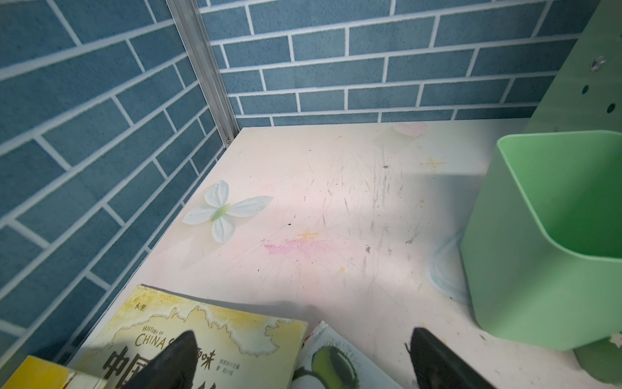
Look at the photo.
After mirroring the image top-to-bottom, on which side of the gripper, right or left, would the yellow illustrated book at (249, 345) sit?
left
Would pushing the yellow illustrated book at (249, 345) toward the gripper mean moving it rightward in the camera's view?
yes
